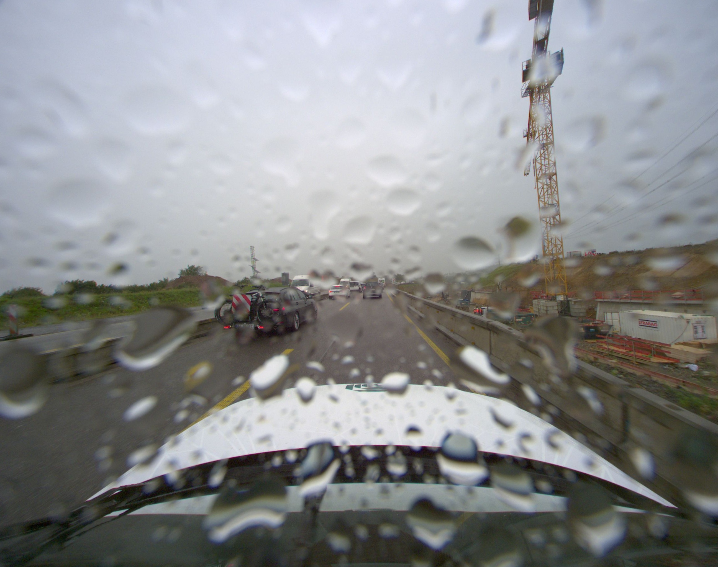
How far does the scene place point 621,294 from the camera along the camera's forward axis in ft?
121

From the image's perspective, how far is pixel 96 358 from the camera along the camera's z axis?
521cm

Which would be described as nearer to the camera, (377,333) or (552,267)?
(377,333)

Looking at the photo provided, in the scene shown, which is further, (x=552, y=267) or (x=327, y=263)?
(x=552, y=267)

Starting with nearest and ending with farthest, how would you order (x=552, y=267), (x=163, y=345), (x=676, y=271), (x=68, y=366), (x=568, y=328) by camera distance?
(x=68, y=366)
(x=163, y=345)
(x=568, y=328)
(x=552, y=267)
(x=676, y=271)

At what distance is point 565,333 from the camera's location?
30.2 metres

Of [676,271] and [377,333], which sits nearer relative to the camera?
[377,333]

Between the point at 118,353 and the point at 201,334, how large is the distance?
1511 millimetres

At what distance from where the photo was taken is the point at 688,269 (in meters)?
51.1

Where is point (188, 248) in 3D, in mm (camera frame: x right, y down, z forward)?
(-4231, -801, 6462)

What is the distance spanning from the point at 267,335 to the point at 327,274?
18620mm

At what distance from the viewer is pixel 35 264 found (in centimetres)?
995

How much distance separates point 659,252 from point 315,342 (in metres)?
90.4

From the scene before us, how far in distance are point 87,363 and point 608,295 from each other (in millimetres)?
55272

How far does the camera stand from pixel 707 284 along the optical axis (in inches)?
1209

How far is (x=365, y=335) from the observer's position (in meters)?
7.67

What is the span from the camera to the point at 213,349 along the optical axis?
21.3 feet

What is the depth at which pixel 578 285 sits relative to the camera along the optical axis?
2884 inches

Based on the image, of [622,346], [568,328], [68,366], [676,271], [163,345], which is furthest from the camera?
[676,271]

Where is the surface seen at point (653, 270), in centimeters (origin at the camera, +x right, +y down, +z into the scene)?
(6304, -240, 5855)

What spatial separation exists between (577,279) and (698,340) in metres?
62.2

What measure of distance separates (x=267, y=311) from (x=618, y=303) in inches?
1944

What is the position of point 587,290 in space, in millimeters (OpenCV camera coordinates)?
(57621, 2160, 69407)
